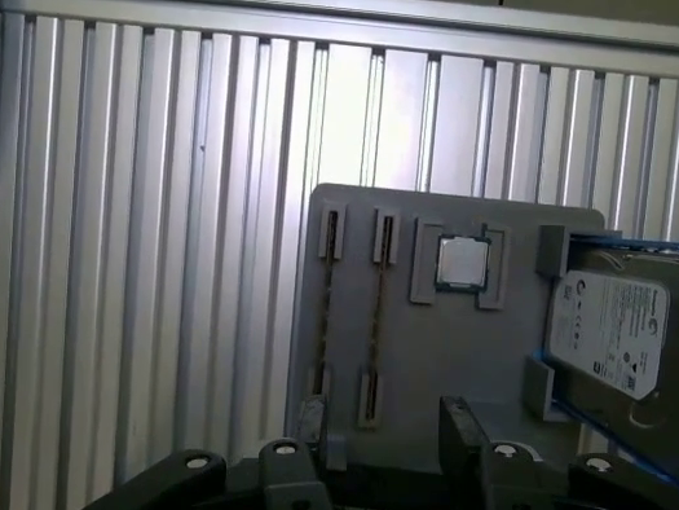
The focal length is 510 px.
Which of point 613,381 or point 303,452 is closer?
point 303,452

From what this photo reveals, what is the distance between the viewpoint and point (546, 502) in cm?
8.7

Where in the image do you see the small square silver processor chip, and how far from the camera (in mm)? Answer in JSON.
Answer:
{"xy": [459, 263], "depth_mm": 340}

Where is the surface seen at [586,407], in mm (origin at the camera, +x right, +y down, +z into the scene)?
(144, 89, 294)

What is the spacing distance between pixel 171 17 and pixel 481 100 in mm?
220

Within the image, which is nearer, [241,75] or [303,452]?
[303,452]

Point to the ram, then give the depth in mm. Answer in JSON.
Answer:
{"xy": [380, 312], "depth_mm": 352}

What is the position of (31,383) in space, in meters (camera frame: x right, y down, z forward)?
(-0.216, 0.091, 0.360)

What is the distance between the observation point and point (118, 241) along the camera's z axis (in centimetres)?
35.5

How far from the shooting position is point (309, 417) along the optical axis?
14.2 cm

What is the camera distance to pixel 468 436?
0.402 ft

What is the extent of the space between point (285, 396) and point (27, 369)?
18.1 cm

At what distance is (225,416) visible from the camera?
364 millimetres

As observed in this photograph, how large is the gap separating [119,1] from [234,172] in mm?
139

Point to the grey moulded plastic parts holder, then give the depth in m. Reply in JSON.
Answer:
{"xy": [450, 350], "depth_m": 0.355}

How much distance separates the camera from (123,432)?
364mm

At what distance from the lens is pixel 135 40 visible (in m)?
0.348

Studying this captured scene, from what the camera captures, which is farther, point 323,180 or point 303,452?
point 323,180

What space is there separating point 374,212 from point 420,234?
0.035 meters

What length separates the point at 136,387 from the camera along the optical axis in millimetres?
361
